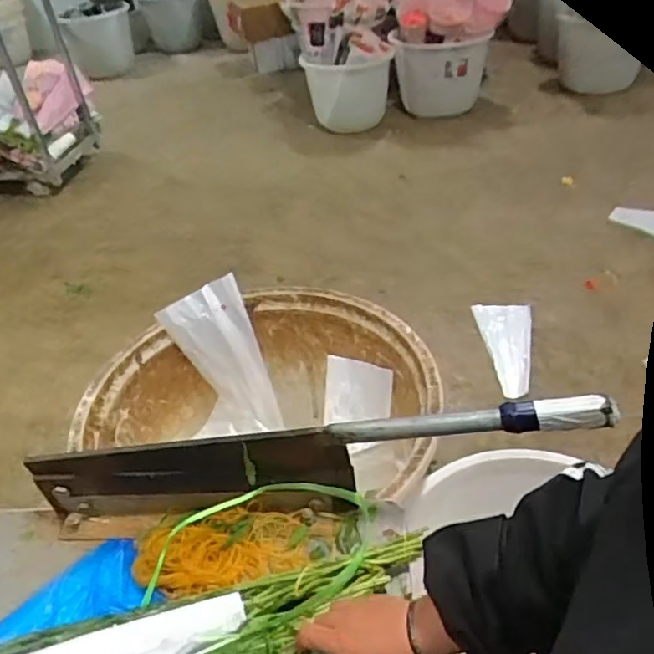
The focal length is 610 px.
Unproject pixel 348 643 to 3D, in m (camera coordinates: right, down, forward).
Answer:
(0.020, 0.292, 0.559)

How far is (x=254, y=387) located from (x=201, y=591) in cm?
90.6

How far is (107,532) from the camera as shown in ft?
2.566

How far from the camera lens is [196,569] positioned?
27.46 inches

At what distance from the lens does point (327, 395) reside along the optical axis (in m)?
1.581

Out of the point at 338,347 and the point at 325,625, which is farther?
the point at 338,347

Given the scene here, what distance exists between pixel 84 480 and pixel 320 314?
33.11 inches

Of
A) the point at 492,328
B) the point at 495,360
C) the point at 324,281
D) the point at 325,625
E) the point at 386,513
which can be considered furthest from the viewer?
the point at 324,281

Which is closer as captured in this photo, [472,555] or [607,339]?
[472,555]

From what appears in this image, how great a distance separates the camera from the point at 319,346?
155.9cm

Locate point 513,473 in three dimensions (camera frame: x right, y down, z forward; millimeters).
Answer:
(387, 305, 1260)

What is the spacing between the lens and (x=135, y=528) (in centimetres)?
78.4

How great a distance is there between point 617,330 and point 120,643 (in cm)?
204.7

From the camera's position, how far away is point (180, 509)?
30.84 inches

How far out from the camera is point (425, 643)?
53.1cm

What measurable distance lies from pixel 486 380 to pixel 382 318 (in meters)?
0.736

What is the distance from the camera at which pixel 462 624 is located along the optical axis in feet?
1.590

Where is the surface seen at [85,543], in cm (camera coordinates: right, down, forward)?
(-30.5, 27.4, 76.8)

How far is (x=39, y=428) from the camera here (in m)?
2.171

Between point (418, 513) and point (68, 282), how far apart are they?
207.6cm

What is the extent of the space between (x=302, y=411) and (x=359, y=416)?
7.00 inches

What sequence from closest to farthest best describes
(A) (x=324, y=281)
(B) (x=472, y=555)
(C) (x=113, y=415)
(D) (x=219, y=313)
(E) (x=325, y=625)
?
(B) (x=472, y=555), (E) (x=325, y=625), (C) (x=113, y=415), (D) (x=219, y=313), (A) (x=324, y=281)

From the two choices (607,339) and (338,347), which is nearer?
(338,347)
